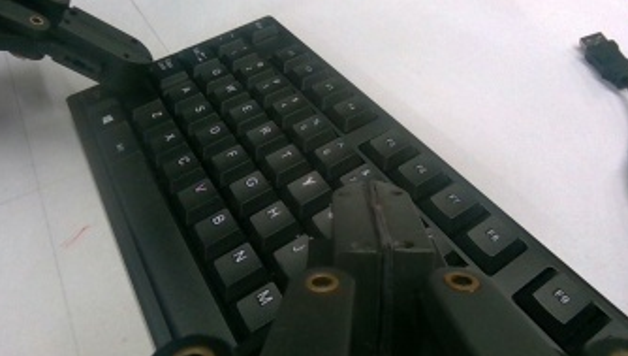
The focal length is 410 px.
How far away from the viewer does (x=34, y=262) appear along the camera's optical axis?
0.173 metres

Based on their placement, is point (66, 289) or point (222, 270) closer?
point (222, 270)

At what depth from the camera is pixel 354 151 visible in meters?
0.171

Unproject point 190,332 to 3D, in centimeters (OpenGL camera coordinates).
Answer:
(-3.9, -4.9, -13.0)

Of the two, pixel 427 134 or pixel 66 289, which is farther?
pixel 427 134

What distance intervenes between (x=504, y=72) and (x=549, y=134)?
0.172ft

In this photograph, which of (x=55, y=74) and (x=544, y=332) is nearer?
(x=544, y=332)

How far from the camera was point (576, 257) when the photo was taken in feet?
0.512

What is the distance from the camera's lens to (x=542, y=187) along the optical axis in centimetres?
18.0

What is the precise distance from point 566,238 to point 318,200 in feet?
0.338

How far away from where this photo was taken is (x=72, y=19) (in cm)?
19.3

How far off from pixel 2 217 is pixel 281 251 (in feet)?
0.455

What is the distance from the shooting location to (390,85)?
233 mm

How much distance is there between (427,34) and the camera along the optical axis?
264 mm

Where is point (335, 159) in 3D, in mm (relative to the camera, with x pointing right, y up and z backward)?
(9, 8, -169)

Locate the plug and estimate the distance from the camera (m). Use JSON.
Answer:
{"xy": [606, 57], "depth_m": 0.227}

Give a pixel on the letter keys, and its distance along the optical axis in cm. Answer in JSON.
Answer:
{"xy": [243, 157], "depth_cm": 17.6}

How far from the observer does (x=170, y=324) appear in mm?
134

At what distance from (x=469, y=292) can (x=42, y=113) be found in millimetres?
254
